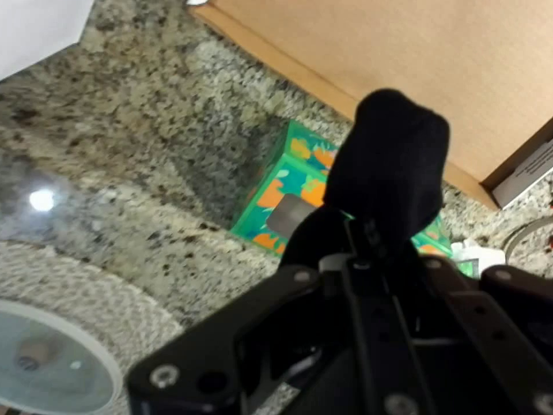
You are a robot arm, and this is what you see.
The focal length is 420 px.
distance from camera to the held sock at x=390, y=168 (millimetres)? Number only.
133
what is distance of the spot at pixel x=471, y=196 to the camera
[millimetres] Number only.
476
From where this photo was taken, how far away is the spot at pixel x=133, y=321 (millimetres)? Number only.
542
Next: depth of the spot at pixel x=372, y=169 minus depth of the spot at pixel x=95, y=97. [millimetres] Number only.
-363
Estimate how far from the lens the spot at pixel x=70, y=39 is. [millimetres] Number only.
445
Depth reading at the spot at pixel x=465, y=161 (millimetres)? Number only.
492
